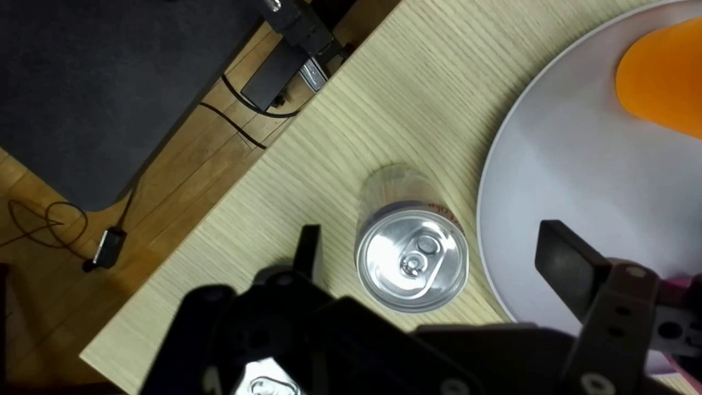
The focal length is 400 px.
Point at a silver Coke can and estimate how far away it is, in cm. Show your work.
Location: (410, 237)
Opposite edges: (356, 238), (465, 238)
Span in the image = 465 - 356 = 109 px
True span: about 5.2 cm
Distance from the camera = focal length * true span / span in the image = 400 * 5.2 / 109 = 19.1 cm
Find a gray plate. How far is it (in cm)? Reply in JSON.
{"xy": [588, 168], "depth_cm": 28.2}
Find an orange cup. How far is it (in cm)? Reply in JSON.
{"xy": [659, 72], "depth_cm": 21.5}
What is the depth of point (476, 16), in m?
0.261
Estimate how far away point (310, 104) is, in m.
0.277
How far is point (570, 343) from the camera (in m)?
0.092
